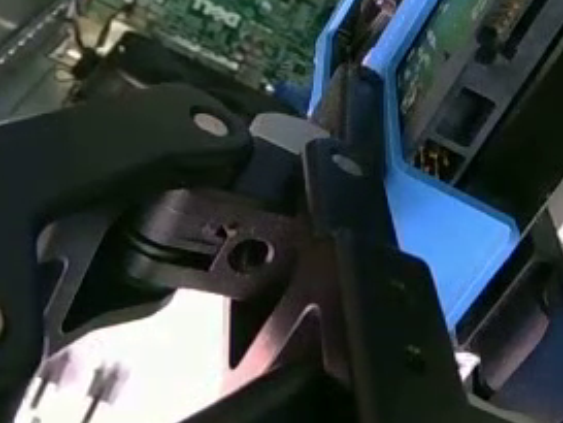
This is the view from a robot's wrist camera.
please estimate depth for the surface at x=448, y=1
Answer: 14.6 cm
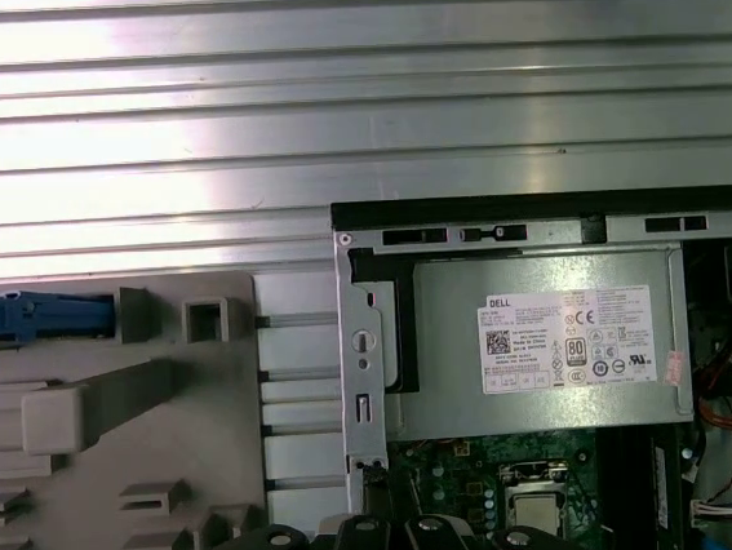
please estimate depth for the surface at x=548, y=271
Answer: 22.3 cm
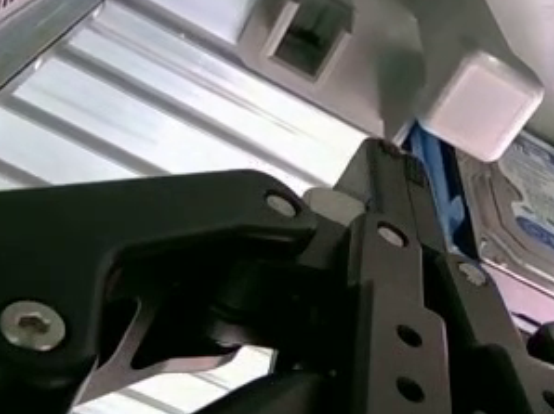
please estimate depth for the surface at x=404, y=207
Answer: 13.9 cm
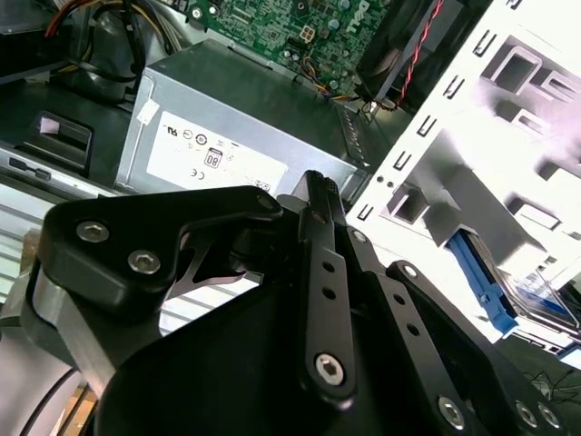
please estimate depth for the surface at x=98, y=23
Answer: 31.0 cm
